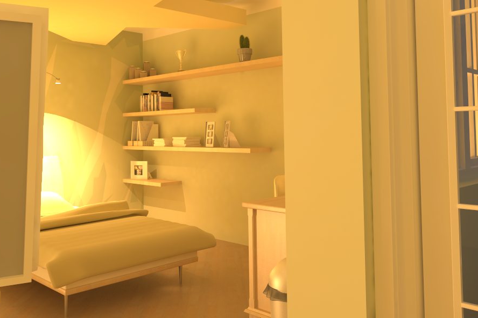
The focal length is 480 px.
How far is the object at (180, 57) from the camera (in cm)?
530.4
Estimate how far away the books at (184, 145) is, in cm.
518.5
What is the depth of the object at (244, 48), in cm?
455.8
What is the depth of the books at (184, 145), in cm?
518.4
